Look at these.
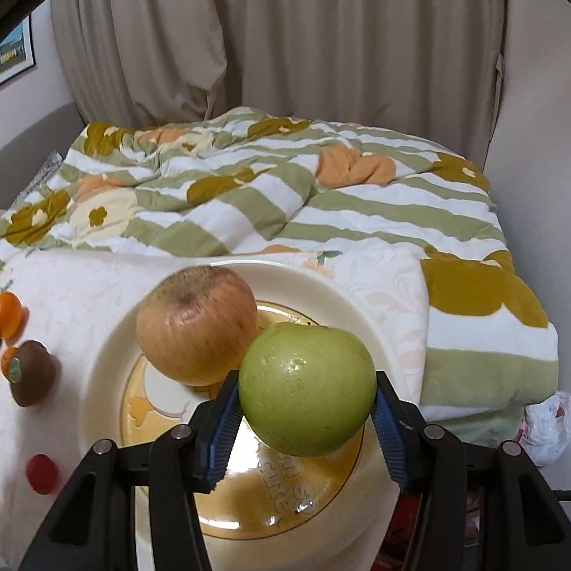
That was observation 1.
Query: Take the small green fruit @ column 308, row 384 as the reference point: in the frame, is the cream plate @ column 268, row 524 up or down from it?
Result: down
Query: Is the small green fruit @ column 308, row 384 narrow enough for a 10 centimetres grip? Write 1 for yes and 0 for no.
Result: 1
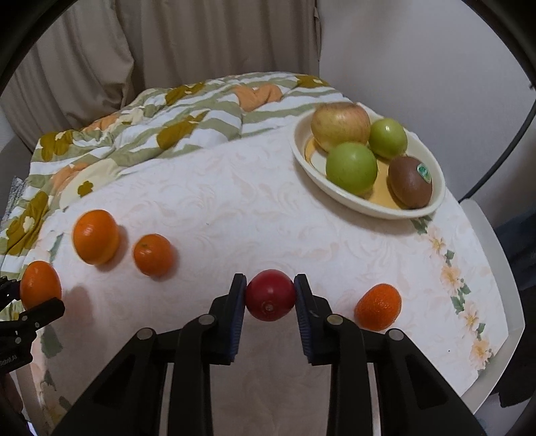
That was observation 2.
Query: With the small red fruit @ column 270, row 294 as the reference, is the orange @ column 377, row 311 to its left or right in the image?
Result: right
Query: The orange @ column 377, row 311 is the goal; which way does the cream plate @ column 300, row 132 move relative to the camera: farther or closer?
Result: closer
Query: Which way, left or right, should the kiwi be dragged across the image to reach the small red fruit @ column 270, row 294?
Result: left
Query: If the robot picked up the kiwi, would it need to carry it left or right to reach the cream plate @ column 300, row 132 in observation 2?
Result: left
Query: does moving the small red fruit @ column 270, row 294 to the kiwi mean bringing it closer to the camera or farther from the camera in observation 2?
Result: farther
